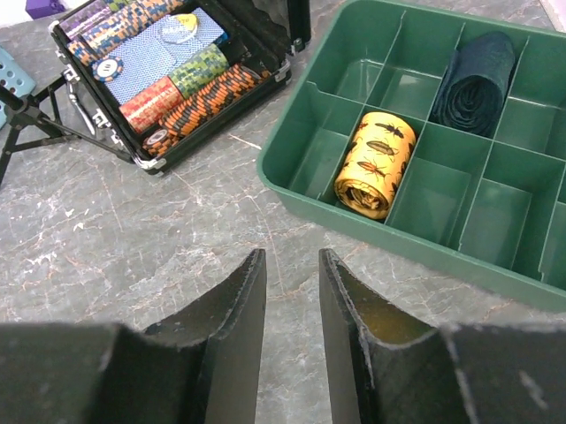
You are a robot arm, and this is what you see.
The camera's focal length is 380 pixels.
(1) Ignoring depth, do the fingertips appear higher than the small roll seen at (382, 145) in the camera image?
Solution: No.
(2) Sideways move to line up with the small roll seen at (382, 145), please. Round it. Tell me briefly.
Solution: Should be 8 centimeters to the right.
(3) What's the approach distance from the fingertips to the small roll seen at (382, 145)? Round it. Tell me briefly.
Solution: The small roll seen at (382, 145) is 17 centimeters ahead.
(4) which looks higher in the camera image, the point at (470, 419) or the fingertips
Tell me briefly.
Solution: The fingertips are higher in the camera image.
